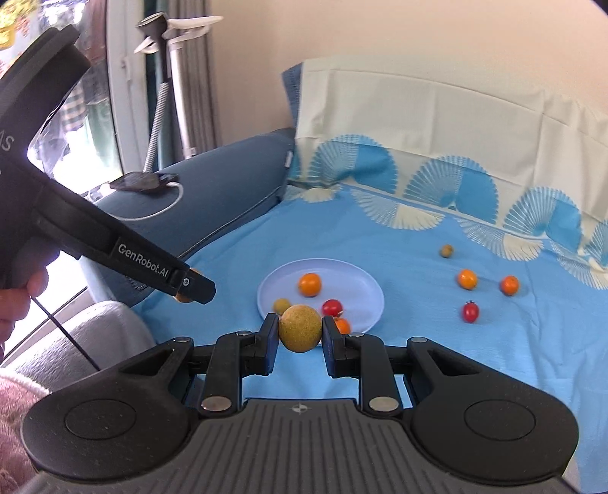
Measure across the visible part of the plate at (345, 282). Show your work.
Actual size ≈ 20.1 cm
Opposite edges: (261, 283), (384, 301)
Size in the image = sqrt((384 - 261)^2 + (301 - 283)^2) = 124 px
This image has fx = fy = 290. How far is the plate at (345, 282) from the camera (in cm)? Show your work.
Distance = focal length * actual size / size in the image = 290 * 20.1 / 124 = 47.0 cm
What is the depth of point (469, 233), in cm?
61.5
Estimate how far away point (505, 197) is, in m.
0.61
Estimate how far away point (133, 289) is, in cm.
40.5
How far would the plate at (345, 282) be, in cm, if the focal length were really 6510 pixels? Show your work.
Distance = focal length * actual size / size in the image = 6510 * 20.1 / 124 = 1055.3 cm
